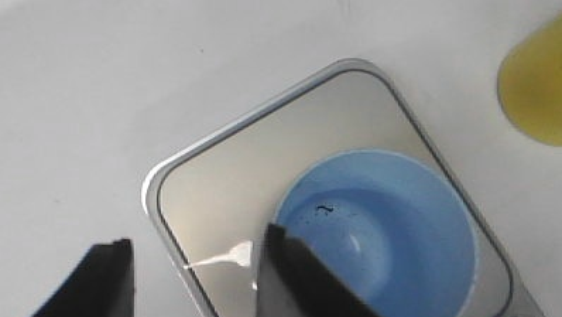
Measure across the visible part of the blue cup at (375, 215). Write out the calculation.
True span ≈ 7.0 cm
Edge pixels: (318, 163), (468, 298)
Span in pixels = √((468 - 318)² + (298 - 163)²) = 202 px
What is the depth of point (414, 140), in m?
0.342
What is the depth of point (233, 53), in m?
0.395
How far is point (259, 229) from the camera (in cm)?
33.6
